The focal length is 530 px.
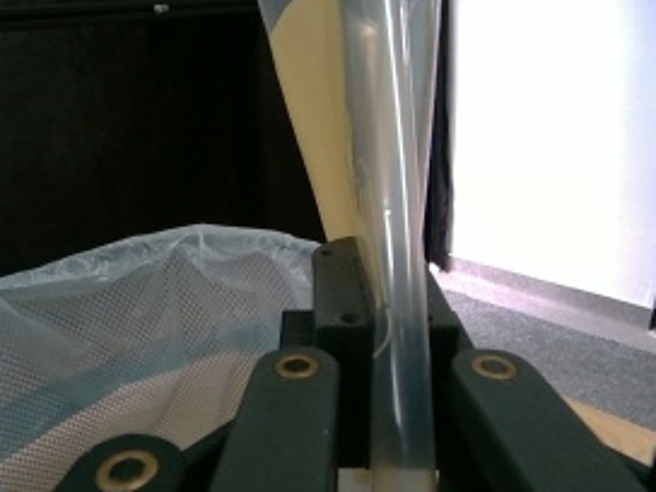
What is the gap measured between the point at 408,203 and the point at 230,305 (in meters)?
0.238

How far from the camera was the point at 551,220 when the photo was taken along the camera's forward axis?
1769mm

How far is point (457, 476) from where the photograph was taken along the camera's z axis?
74 millimetres

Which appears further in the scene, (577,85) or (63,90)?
(577,85)

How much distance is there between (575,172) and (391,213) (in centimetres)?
176.3

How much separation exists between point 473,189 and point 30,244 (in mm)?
1441

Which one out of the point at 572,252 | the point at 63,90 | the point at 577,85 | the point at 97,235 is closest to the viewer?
the point at 63,90

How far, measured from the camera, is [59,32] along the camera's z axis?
1.061 meters

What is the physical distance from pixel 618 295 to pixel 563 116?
607 millimetres

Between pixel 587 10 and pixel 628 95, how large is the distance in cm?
26.3

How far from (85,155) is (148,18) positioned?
33.2 cm

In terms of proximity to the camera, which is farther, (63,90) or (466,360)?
(63,90)

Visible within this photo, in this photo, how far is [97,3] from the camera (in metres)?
1.056

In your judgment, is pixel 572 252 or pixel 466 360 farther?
pixel 572 252

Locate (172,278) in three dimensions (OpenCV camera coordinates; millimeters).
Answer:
(-93, 20, 311)

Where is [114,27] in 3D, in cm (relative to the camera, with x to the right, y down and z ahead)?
(-46.5, -47.6, 113.2)

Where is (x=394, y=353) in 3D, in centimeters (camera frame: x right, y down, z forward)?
(1.0, 1.7, 8.2)

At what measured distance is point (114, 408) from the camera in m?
0.317

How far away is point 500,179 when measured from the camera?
6.030ft

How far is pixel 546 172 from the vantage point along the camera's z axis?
172.3 centimetres

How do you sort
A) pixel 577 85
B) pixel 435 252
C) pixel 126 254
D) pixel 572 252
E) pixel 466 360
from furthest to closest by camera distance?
pixel 435 252, pixel 572 252, pixel 577 85, pixel 126 254, pixel 466 360

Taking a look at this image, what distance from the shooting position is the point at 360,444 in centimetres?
8.4

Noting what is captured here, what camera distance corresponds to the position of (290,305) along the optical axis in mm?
293
